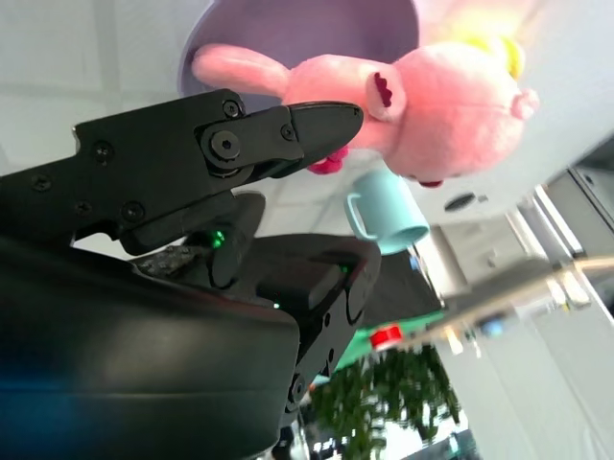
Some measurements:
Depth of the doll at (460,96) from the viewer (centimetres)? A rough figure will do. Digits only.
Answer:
24
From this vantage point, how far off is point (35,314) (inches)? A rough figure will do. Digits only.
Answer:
2
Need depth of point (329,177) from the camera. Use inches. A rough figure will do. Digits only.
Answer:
19
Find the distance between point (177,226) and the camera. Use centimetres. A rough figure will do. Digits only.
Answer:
8
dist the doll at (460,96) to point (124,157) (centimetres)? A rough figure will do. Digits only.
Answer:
22
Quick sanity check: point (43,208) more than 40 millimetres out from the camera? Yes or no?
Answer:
yes
